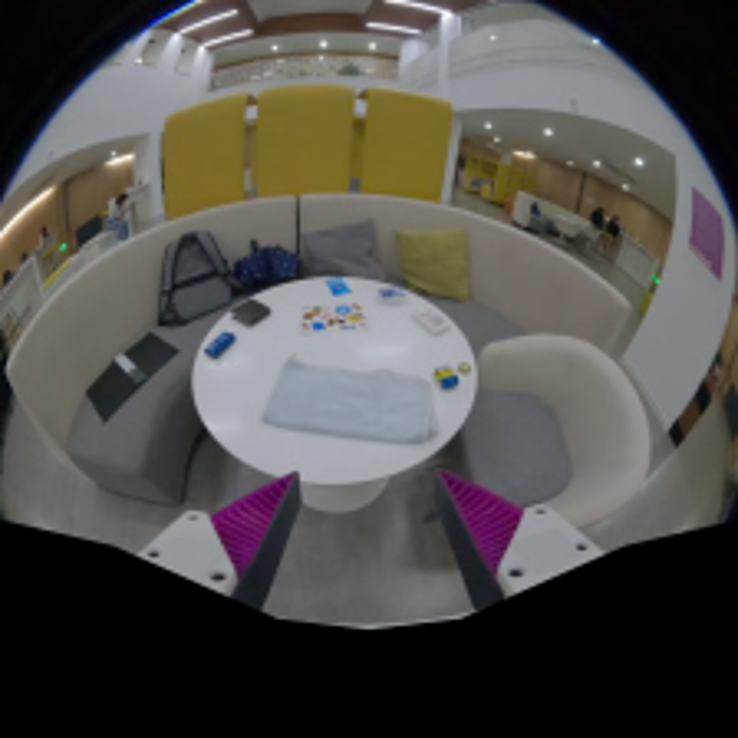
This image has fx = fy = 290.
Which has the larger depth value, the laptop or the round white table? It's the laptop.
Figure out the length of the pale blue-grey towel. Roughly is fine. I'd put the pale blue-grey towel at 39 centimetres.
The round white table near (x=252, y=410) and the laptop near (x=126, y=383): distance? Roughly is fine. About 79 centimetres.
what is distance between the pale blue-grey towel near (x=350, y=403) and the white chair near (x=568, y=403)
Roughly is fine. It's about 82 centimetres.
